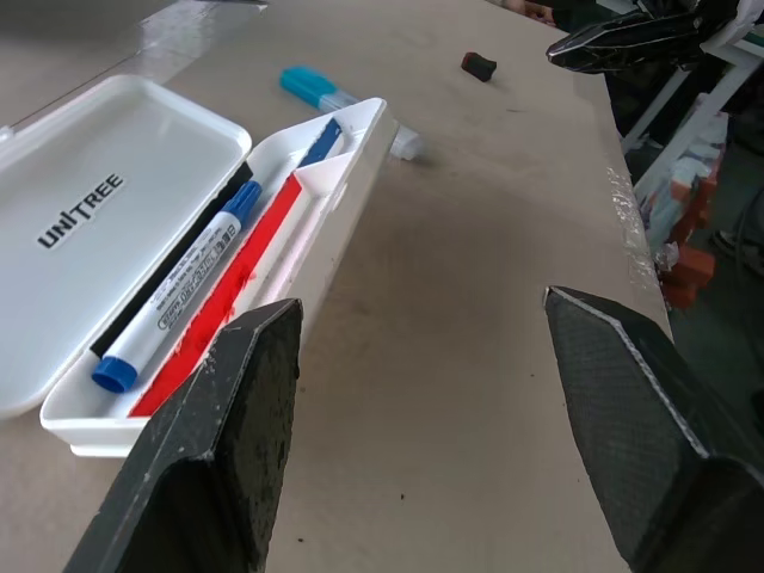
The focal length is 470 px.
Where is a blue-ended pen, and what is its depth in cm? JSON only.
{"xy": [121, 367], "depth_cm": 16.0}
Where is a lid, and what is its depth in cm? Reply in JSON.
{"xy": [110, 178], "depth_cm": 21.8}
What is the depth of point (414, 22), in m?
0.493
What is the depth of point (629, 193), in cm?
36.6
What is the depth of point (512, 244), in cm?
28.8
